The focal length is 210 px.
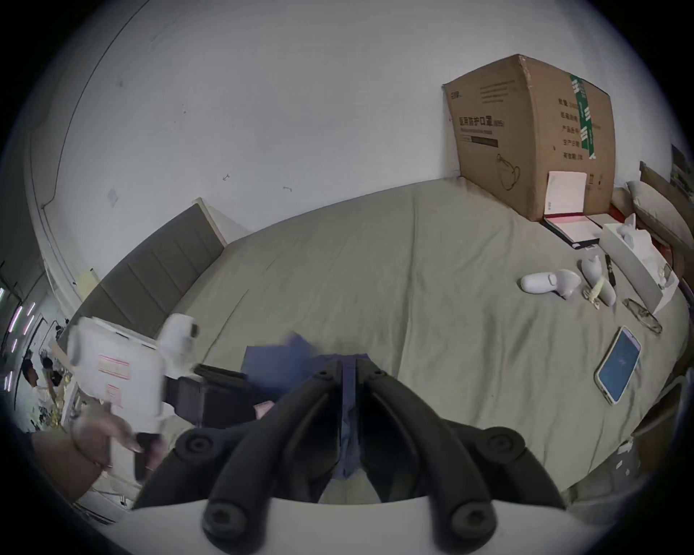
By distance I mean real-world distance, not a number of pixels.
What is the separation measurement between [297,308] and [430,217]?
489 millimetres

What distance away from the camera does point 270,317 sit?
47.0 centimetres

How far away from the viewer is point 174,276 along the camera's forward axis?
807mm

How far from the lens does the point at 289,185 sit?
3.351 feet

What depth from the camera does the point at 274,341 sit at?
40.2 cm

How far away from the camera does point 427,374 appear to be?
0.849ft

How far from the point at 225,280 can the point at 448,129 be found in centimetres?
125.9

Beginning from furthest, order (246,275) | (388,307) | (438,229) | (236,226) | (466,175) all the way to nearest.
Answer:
(236,226)
(466,175)
(246,275)
(438,229)
(388,307)

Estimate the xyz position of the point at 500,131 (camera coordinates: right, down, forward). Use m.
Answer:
(0.502, -0.478, 0.427)

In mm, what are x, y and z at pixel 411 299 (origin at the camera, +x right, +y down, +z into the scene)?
(123, 42, 378)

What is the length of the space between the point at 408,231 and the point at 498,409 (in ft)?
1.646

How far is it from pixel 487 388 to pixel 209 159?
1.487m

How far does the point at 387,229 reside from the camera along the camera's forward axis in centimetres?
62.7

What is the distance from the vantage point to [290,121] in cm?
80.7

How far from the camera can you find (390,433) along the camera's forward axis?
0.205 ft

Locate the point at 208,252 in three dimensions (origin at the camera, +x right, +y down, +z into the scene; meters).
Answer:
(-0.849, -0.157, 1.073)

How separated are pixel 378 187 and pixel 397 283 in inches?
29.95

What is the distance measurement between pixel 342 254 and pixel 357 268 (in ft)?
0.316

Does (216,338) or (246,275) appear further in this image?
(246,275)

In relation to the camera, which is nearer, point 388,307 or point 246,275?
point 388,307

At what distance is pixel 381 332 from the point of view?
0.343 meters

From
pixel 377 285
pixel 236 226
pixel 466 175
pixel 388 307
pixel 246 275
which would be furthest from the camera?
pixel 236 226

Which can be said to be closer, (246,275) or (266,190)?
(246,275)
